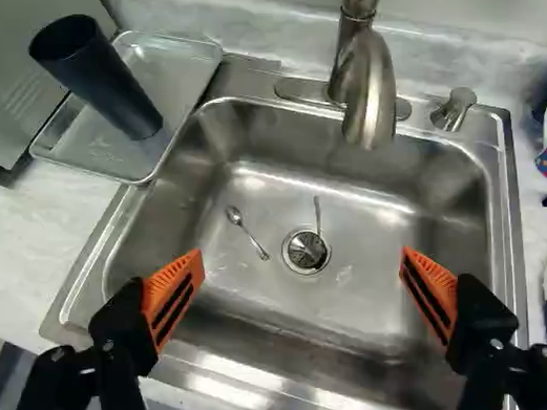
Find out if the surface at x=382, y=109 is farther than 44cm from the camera no
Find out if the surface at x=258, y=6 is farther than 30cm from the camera yes
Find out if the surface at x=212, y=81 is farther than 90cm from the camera no
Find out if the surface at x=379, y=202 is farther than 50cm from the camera yes
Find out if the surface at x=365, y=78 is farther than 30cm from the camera no
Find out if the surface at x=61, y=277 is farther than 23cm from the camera yes
